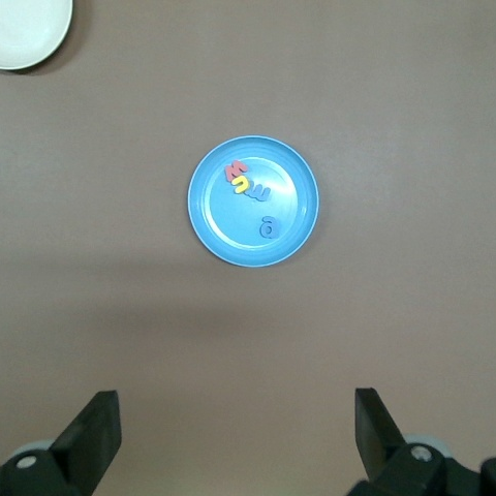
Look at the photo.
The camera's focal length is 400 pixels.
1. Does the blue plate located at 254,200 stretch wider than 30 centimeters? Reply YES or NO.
NO
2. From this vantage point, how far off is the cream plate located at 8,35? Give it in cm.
60 centimeters
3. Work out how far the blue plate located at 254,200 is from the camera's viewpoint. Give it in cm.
63 centimeters
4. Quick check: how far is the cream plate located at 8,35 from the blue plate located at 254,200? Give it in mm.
444 millimeters
